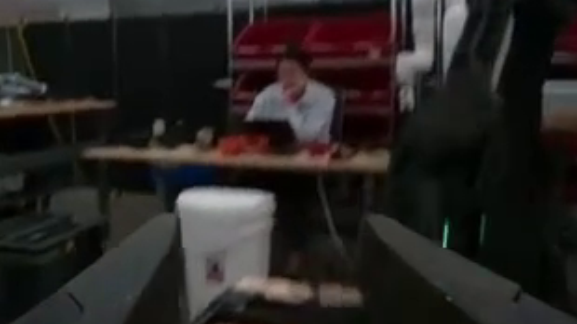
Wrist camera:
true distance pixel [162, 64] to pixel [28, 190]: 4.3 ft
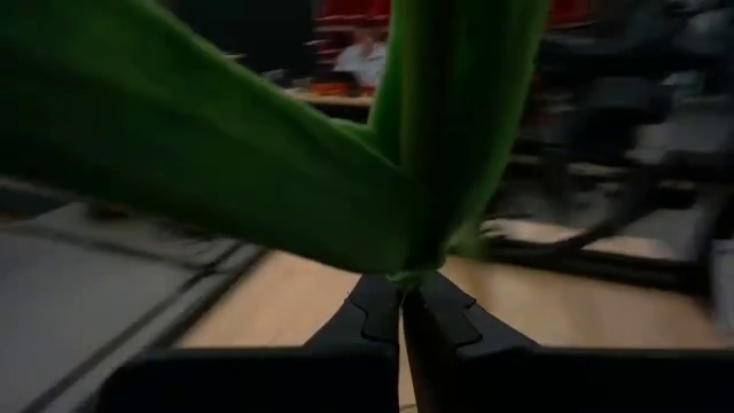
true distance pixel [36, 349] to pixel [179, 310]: 5.2 ft
